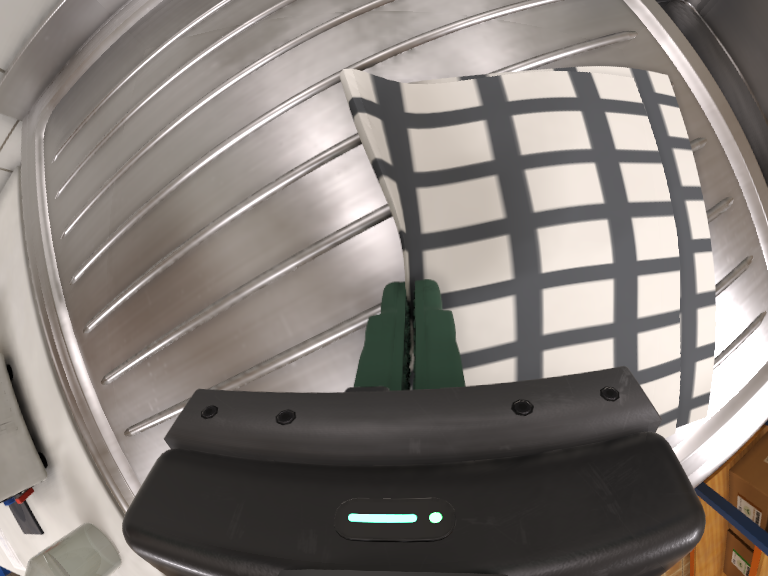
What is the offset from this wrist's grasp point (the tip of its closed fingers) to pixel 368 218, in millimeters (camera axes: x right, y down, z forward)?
(-21, -42, 18)

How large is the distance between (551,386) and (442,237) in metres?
0.11

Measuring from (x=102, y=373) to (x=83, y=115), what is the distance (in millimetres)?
235

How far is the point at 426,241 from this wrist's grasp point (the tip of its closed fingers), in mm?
30

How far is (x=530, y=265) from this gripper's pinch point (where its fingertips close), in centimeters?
6.4

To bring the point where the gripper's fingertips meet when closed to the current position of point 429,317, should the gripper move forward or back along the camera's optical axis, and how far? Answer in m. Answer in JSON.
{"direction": "back", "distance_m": 0.037}

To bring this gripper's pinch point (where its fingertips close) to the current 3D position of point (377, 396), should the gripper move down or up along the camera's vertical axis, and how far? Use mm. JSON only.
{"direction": "down", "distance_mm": 19}

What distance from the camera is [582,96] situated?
162 millimetres

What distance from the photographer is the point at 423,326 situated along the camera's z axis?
123mm

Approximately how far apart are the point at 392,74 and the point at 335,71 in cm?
3.5

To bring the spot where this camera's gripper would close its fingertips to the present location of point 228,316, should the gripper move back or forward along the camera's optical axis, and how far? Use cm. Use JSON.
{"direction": "forward", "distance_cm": 3.2}

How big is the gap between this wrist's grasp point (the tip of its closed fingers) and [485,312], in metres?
0.04

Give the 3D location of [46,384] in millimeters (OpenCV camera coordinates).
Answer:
(-395, 113, 267)

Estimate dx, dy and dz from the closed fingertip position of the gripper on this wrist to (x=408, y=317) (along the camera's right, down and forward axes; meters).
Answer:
(-0.003, 0.006, -0.022)

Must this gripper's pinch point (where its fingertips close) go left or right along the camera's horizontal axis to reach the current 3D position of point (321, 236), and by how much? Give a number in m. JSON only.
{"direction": "left", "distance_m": 0.047}

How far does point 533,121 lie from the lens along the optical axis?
0.17 m

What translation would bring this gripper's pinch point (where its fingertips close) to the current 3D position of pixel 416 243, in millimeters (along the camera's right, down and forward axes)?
(2, -27, 3)

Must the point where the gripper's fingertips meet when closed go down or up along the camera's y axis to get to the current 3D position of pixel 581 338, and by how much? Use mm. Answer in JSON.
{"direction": "down", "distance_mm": 22}

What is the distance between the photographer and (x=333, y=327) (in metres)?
0.19

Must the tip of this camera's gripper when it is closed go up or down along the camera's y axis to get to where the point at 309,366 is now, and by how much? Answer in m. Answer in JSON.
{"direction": "down", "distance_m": 0.038}
